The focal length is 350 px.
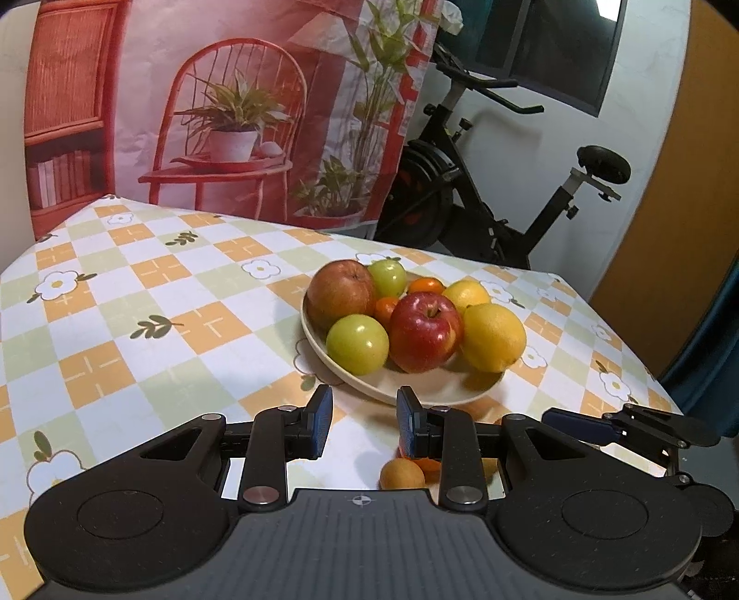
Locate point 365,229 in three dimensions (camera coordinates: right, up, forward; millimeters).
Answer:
(14, 337, 1397)

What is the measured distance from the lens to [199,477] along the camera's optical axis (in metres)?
0.063

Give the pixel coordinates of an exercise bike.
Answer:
(485, 217)

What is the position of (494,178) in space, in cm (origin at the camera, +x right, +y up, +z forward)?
(59.6, 59.3, 138.5)

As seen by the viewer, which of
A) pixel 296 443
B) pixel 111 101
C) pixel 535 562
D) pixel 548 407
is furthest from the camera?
pixel 111 101

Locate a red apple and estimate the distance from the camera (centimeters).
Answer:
[425, 333], 25.6 centimeters

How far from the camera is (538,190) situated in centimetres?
127.0

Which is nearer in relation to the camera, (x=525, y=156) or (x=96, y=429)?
(x=96, y=429)

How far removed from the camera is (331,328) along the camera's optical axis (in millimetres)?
259

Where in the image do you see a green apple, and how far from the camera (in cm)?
[358,344], 24.6 cm

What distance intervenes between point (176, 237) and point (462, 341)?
1.165 ft

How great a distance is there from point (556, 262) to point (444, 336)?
4.427 ft

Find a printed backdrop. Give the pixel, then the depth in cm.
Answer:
(231, 116), 71.1 cm

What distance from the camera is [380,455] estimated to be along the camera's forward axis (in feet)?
0.723

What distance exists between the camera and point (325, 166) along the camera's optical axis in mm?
1047

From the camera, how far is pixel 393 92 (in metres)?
1.039

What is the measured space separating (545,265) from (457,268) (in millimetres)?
1093

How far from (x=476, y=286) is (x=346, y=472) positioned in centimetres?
21.8

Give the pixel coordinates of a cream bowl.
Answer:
[420,389]

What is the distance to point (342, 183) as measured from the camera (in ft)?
3.750

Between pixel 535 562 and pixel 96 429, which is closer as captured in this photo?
pixel 535 562

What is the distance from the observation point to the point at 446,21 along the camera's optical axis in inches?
48.00
